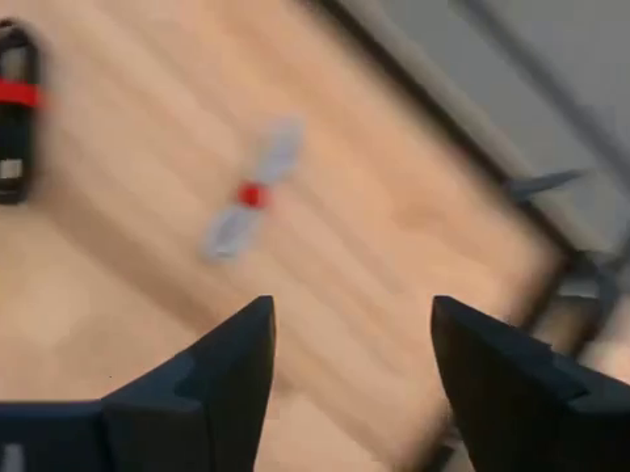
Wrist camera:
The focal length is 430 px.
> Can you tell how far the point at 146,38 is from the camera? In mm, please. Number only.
331
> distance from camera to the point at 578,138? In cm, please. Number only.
152.8
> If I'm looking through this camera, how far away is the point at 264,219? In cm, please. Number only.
33.3
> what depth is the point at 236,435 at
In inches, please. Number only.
2.8
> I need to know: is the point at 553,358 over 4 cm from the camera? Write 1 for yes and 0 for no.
1
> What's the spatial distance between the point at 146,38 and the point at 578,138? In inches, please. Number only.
64.2
